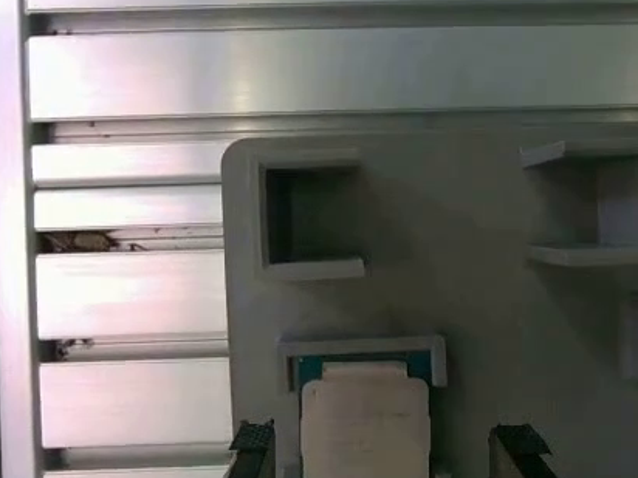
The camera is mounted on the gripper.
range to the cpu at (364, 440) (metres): 0.21
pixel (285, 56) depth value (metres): 0.22
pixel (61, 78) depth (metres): 0.22
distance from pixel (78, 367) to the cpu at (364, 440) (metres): 0.11
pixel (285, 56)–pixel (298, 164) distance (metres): 0.06
